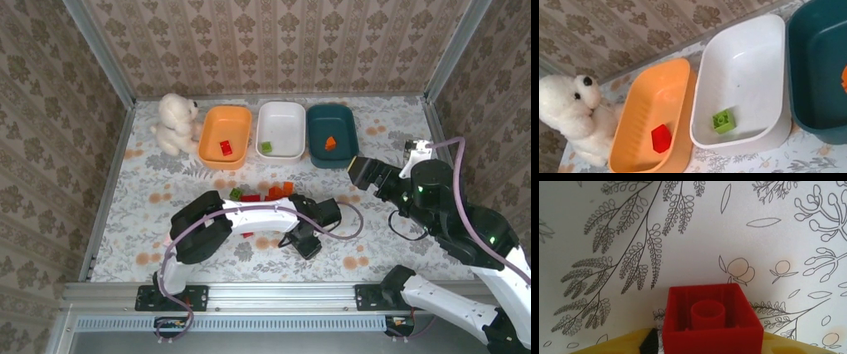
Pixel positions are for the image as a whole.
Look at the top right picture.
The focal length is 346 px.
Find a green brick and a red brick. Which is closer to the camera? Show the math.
Green brick: pixel (724, 120), depth ≈ 58.9 cm
Red brick: pixel (661, 137), depth ≈ 65.8 cm
Depths: 58.9 < 65.8
Answer: green brick
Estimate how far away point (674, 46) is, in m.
0.866
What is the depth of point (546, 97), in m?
0.619
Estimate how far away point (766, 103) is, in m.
0.582
